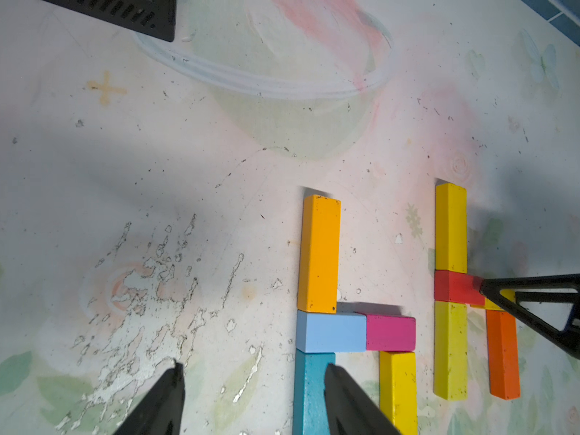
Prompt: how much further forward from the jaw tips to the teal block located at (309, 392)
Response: 5.1 cm

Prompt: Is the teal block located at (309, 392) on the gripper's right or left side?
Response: right

